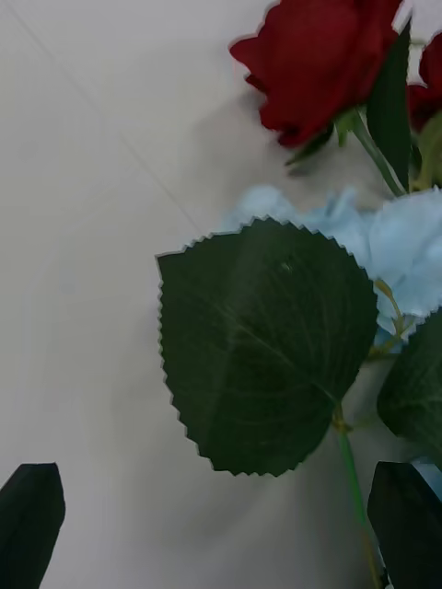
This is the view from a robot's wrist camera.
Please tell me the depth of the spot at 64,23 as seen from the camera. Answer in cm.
20.9

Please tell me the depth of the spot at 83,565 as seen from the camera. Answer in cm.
16.1

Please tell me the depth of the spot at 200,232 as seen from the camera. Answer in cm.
20.5

